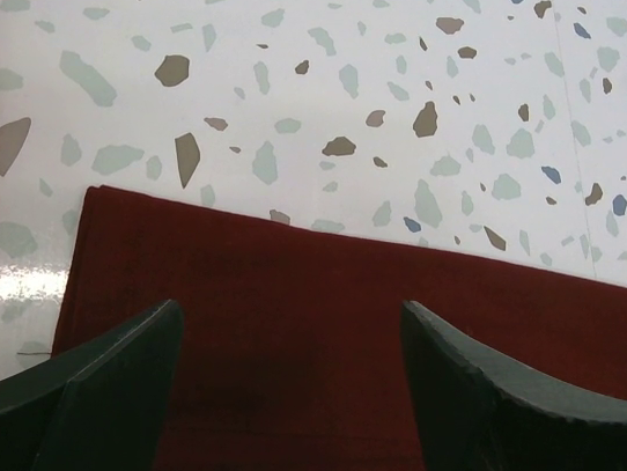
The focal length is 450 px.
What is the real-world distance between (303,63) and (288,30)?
0.02 m

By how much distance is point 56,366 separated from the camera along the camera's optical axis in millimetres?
90

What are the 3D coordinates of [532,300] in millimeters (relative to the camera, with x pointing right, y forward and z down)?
(120, 245, 35)

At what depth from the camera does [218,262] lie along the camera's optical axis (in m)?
0.20

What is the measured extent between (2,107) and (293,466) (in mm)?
201

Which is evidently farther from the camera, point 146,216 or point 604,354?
point 604,354

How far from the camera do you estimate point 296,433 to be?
0.20m

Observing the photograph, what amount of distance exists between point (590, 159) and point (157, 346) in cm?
29.3

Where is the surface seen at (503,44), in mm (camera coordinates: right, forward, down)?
(123, 289, -123)

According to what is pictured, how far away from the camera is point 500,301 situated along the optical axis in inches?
9.47

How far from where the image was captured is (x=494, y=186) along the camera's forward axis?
26.5cm

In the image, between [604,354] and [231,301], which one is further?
[604,354]

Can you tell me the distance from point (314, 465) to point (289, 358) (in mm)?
48

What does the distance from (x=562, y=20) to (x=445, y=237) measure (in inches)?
7.58

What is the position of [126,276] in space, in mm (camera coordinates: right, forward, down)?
(-80, 192, 17)

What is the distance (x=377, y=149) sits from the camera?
245mm

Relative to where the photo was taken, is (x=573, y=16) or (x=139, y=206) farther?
(x=573, y=16)

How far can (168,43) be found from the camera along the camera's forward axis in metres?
0.22

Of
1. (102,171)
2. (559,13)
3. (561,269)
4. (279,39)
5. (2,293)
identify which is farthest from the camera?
(559,13)

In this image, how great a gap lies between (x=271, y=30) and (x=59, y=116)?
114mm

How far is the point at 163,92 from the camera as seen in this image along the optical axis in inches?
8.49

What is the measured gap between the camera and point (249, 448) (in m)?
0.19

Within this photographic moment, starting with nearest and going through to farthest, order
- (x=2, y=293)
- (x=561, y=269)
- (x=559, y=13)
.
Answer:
(x=2, y=293), (x=561, y=269), (x=559, y=13)
